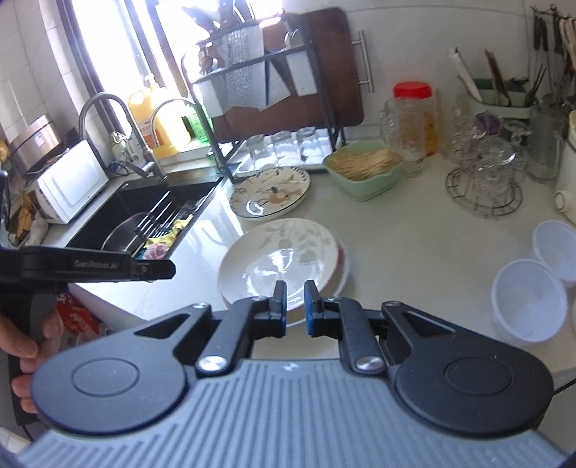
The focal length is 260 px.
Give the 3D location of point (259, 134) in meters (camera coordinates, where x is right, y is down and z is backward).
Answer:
(-0.082, -0.225, -0.672)

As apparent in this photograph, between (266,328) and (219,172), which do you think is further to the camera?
(219,172)

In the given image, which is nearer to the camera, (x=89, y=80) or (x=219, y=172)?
(x=219, y=172)

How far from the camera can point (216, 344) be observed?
61 millimetres

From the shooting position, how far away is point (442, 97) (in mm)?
470

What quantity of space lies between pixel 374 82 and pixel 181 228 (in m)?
0.587

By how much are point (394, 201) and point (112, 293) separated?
2.099 ft

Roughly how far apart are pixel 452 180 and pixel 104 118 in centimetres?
148.2

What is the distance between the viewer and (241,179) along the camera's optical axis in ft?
2.249

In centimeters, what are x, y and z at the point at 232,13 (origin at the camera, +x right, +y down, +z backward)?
(-11.6, -41.6, -40.6)

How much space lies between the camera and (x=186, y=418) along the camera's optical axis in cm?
3.5

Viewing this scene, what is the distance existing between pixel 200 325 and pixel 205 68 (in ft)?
1.957

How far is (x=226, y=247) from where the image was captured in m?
0.507

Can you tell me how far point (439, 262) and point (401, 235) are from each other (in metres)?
0.082

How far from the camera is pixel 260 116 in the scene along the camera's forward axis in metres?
0.633

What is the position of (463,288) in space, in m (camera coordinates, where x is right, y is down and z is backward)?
(0.242, 0.097, -0.303)

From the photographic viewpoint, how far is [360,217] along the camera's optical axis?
1.532 ft

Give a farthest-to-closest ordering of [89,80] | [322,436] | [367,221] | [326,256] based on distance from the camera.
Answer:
[89,80]
[367,221]
[326,256]
[322,436]

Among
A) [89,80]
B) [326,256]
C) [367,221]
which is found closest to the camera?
[326,256]

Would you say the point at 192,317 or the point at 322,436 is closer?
the point at 322,436

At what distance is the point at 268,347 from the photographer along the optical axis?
32.8 cm

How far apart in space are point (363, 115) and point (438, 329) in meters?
0.587

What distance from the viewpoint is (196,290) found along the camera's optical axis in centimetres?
44.1
